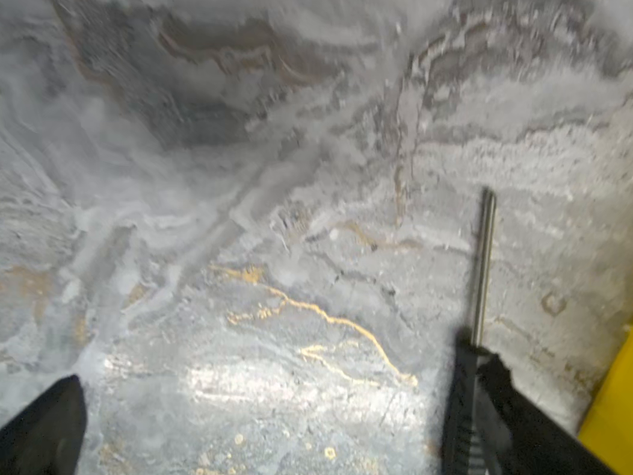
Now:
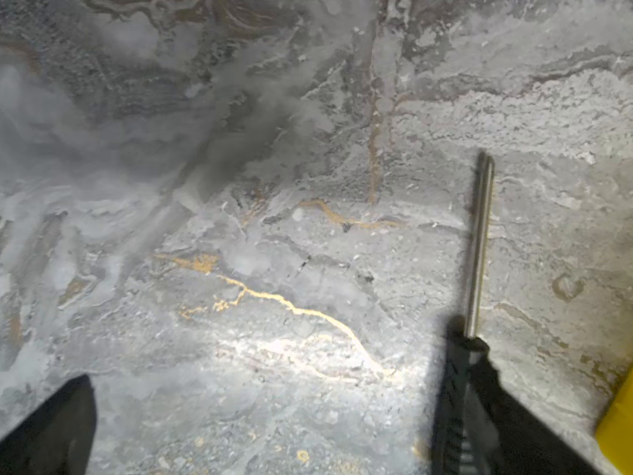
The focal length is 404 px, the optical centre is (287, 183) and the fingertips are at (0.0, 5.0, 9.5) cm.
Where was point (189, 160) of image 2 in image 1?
[245, 184]
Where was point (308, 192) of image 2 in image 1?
[343, 216]
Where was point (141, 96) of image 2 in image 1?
[207, 128]
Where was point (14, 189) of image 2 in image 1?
[91, 204]
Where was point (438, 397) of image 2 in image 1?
[448, 400]
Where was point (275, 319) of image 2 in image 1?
[311, 327]
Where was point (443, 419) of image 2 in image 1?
[453, 419]
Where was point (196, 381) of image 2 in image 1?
[239, 381]
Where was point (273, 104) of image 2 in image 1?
[317, 140]
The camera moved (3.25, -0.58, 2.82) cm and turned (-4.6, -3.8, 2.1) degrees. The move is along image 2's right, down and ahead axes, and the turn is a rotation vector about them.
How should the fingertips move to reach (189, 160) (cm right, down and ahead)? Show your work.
Match in image 1: (245, 184)
Lens distortion: small
Without the rotation = (245, 184) rotated by (4.6, 3.8, -2.1) degrees = (271, 153)
Disparity in x = 271 - 189 = 82 px
Pixels from centre = 271 - 287 = -16 px
Depth = (focal length * move right - pixels from centre * move ahead) / disparity = (404 * 3.25 - (-16) * 2.82) / 82 = (1313 - (-45.12)) / 82 = 1358.12 / 82 = 16.6 cm
Right of the camera = (x - centre x) * depth / focal length = (189 - 287) * 16.6 / 404 = -4.0 cm
Down from the camera = (y - centre y) * depth / focal length = (160 - 183) * 16.6 / 404 = -0.9 cm
Offset = (right, down, depth) - fingertips = (-4.0, -0.9, 16.6) - (0.0, 5.0, 9.5) = (-4.0, -5.9, 7.1) cm
Would the fingertips close on that exact spot? no
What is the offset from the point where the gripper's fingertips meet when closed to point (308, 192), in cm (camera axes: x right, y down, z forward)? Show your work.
Match in image 1: (343, 216)
Lens distortion: small
Without the rotation = (343, 216) rotated by (4.6, 3.8, -2.1) degrees = (371, 181)
Disparity in x = 371 - 308 = 63 px
Pixels from centre = 371 - 287 = 84 px
Depth = (focal length * move right - pixels from centre * move ahead) / disparity = (404 * 3.25 - 84 * 2.82) / 63 = (1313 - 236.88) / 63 = 1076.12 / 63 = 17.1 cm
Right of the camera = (x - centre x) * depth / focal length = (308 - 287) * 17.1 / 404 = 0.9 cm
Down from the camera = (y - centre y) * depth / focal length = (192 - 183) * 17.1 / 404 = 0.4 cm
Offset = (right, down, depth) - fingertips = (0.9, 0.4, 17.1) - (0.0, 5.0, 9.5) = (0.9, -4.6, 7.6) cm
Would the fingertips close on that exact spot? no
